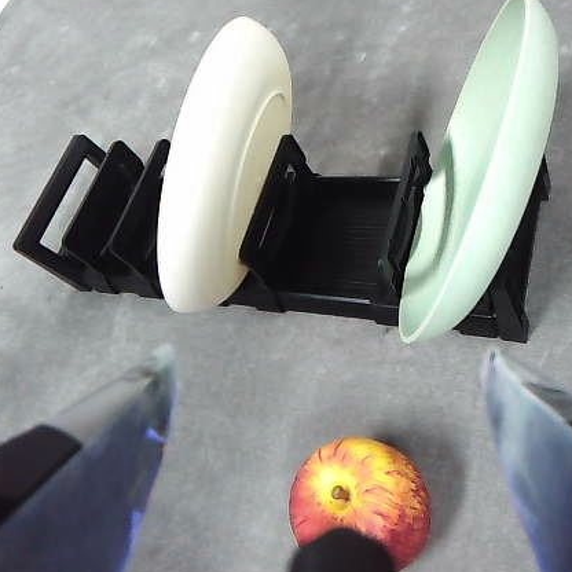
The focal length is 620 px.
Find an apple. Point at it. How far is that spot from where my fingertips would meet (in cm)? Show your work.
Where the fingertips would meet: at (332, 367), depth ≈ 13.4 cm
Apple: at (359, 492), depth ≈ 31.6 cm
Forward = object depth − fingertip depth = 31.6 − 13.4 = 18.2 cm
Right of the fingertips ≈ 1.4 cm
Down from the fingertips ≈ 9.9 cm
Distance = √(forward² + right² + down²) = √(18.2² + 1.4² + 9.9²) = 20.8 cm
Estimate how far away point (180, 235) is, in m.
0.333
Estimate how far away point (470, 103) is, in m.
0.403
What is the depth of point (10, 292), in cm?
60.4
